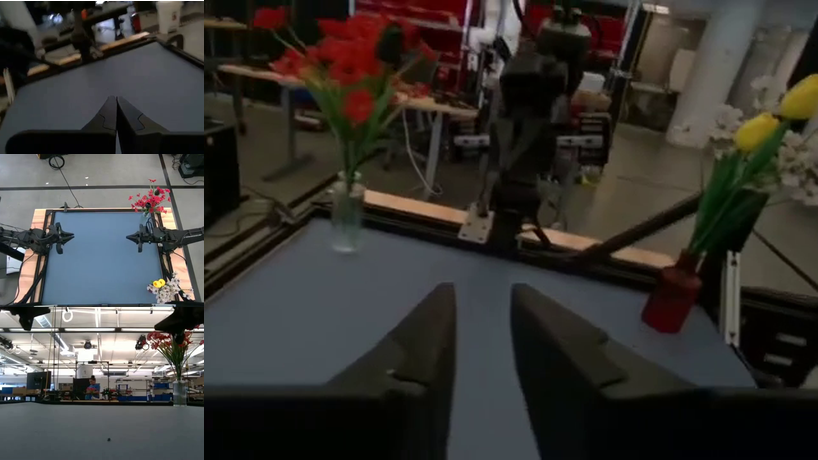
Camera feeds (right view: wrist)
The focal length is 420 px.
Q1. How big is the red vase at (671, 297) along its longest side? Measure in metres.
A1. 0.124

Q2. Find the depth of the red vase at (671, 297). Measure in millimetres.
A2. 603

